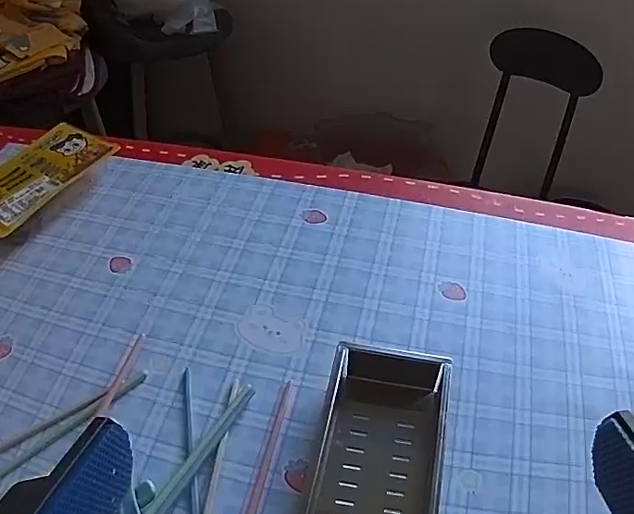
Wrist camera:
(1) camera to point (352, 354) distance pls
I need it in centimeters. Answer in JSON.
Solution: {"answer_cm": 47.4}
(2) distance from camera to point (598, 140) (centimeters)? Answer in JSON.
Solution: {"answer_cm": 133.1}
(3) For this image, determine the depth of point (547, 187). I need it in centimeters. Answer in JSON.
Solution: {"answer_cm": 118.6}
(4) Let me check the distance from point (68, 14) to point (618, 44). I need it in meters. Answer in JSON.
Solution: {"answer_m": 1.237}
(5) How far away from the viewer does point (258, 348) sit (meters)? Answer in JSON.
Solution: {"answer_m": 0.517}
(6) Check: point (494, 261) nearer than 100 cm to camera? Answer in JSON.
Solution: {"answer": true}
